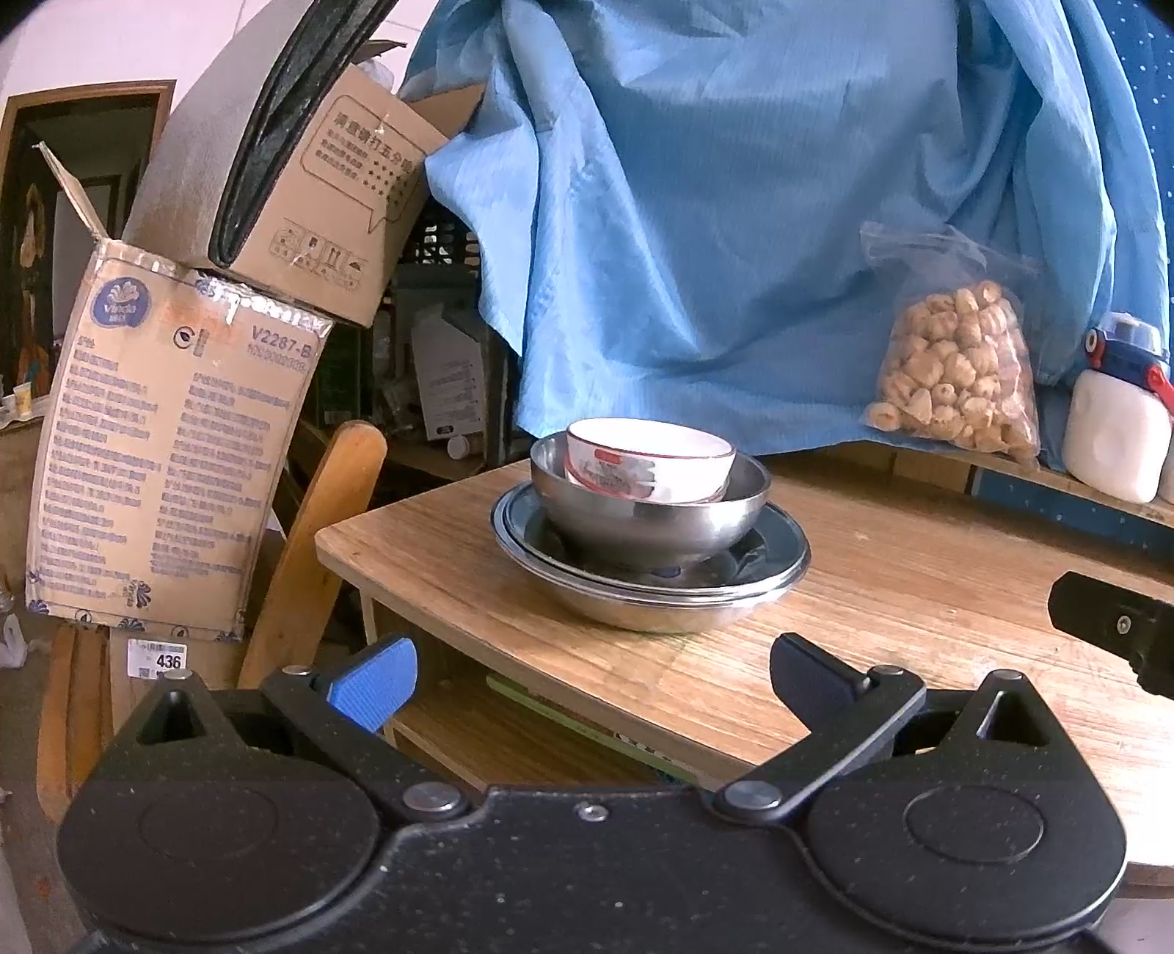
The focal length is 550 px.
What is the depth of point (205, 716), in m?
0.067
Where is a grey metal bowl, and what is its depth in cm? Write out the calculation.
Pixel: (633, 534)
Edge pixels: (538, 494), (756, 518)
Size in pixels = √((756 - 538)² + (518 - 494)²) = 219 px
Physical size ≈ 10.6 cm
Distance from the camera = focal length × physical size / size in pixels = 550 × 10.6 / 219 = 26.6 cm
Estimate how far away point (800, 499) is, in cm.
43.6
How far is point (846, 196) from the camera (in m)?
0.406
